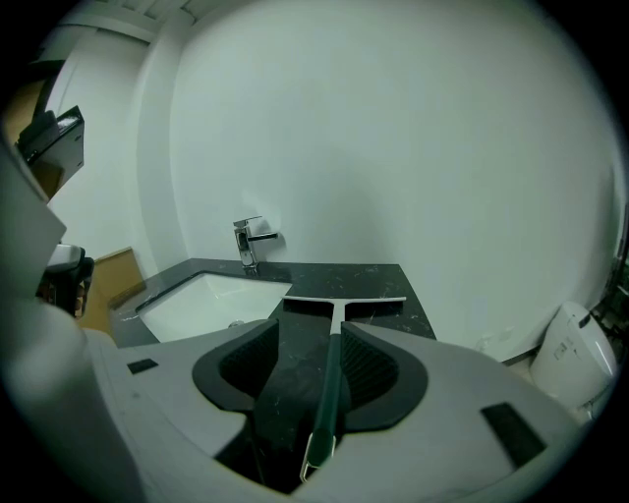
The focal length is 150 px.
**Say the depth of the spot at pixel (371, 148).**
The camera sees the spot at pixel (371, 148) at a depth of 34.4 cm.

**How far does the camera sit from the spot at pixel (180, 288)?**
The camera is separated from the spot at pixel (180, 288) by 42.5 cm.

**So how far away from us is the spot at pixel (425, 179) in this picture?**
The photo places the spot at pixel (425, 179) at a depth of 32.6 cm.

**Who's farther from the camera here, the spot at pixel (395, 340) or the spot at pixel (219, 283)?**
Between the spot at pixel (395, 340) and the spot at pixel (219, 283), the one lying at greater depth is the spot at pixel (219, 283).

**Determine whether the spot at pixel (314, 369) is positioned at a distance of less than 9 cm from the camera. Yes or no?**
no

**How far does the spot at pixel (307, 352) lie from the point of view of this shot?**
Measured from the camera, the spot at pixel (307, 352) is 18.5 cm away.

